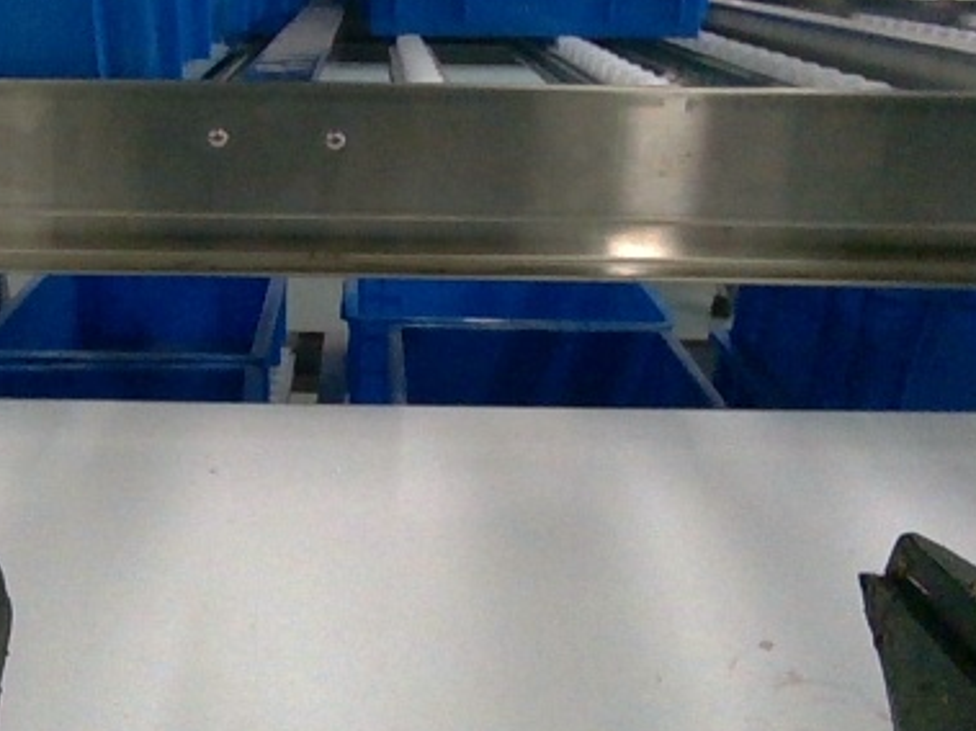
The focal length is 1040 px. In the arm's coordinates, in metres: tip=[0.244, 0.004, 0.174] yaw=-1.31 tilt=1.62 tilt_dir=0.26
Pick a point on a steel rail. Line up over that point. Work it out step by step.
Steel rail: at (333, 178)
Where the gripper would land: below the image
Error right in the image ≈ -0.015 m
Error up in the image ≈ 0.428 m
Image right, in the arm's axes = (cos(yaw), sin(yaw)) = (cos(-1.31), sin(-1.31)) = (0.258, -0.966)
Image up, in the arm's axes = (-sin(yaw), cos(yaw)) = (0.966, 0.258)
Move = error right · image right + error up · image up = -0.015 · (0.258, -0.966) + 0.428 · (0.966, 0.258) = (0.410, 0.125) m
Goal = tip + move = (0.244, 0.004) + (0.410, 0.125) = (0.654, 0.129) m
Length of the move = √(0.410² + 0.125²) = 0.429 m
Already lined up (within 0.02 m)? 0.429 ≥ 0.02, so no
